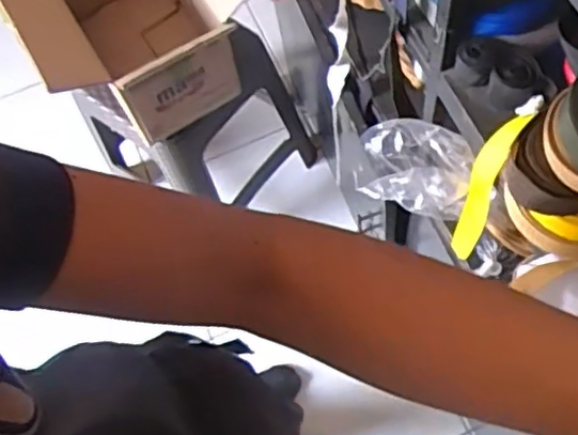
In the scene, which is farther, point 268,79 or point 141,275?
point 268,79

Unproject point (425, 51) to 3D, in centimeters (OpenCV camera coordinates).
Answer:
(12.9, -15.7, 63.8)

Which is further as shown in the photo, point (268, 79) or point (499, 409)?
point (268, 79)

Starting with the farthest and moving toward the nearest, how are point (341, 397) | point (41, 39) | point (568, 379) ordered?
1. point (341, 397)
2. point (41, 39)
3. point (568, 379)

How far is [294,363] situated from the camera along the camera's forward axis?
1.438 metres

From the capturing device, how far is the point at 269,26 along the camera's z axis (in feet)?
5.651

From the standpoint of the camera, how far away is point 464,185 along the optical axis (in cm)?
63.6

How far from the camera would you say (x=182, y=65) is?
1.019 meters

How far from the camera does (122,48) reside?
1.203m

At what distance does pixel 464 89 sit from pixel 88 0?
772mm

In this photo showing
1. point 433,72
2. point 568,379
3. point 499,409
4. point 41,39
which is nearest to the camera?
point 568,379

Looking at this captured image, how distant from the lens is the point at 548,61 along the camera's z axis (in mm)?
603

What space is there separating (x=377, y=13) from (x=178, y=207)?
0.688m

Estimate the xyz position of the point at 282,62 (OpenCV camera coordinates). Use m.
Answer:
(-0.016, -0.406, 1.797)

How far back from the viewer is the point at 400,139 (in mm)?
678

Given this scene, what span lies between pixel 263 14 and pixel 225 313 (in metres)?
1.460

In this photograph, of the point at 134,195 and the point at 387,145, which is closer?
the point at 134,195

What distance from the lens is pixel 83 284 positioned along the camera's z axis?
12.53 inches

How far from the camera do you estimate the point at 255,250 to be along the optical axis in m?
0.327

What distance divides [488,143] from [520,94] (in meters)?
0.050

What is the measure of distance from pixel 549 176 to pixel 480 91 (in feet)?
0.506

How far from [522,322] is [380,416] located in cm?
115.8

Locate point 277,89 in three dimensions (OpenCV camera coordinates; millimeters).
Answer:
(-21, -239, 1284)
